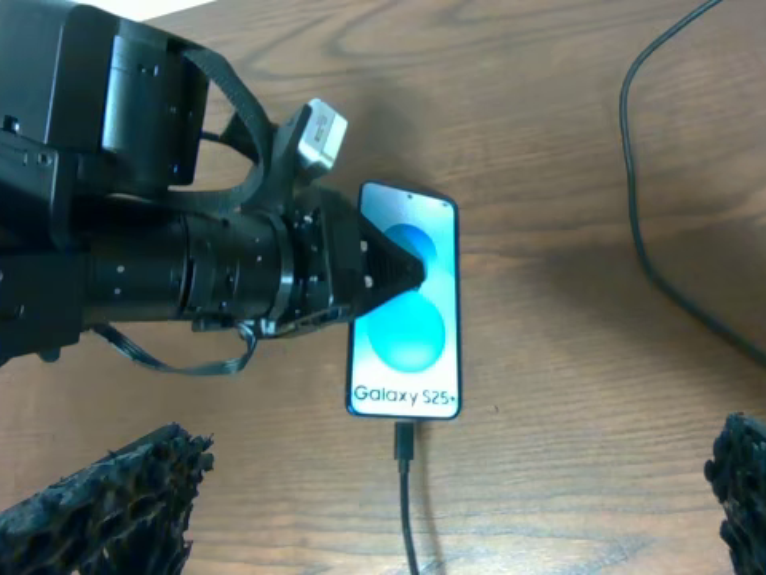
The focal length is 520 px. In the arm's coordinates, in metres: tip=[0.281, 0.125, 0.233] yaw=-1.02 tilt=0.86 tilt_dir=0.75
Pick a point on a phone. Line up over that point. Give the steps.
Phone: pixel (404, 380)
Going straight down, the gripper lands at: (531, 498)
Offset right in the picture ≈ -0.075 m
Offset up in the picture ≈ 0.069 m
Picture right, in the arm's axes = (cos(yaw), sin(yaw)) = (cos(-1.02), sin(-1.02)) = (0.523, -0.852)
Picture up, in the arm's axes = (-sin(yaw), cos(yaw)) = (0.852, 0.523)
Move = offset right × picture right + offset up × picture up = -0.075 × (0.523, -0.852) + 0.069 × (0.852, 0.523) = (0.020, 0.100) m
Target = tip + move = (0.281, 0.125) + (0.020, 0.100) = (0.301, 0.225) m
Distance to move = √(0.020² + 0.100²) = 0.102 m
Already lined up (within 0.02 m)? 0.102 ≥ 0.02, so no
